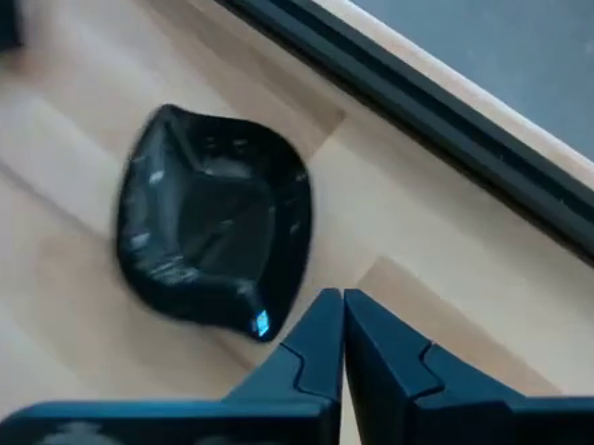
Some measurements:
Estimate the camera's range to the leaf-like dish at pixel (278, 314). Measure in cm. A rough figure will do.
17
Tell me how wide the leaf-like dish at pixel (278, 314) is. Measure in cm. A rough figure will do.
8
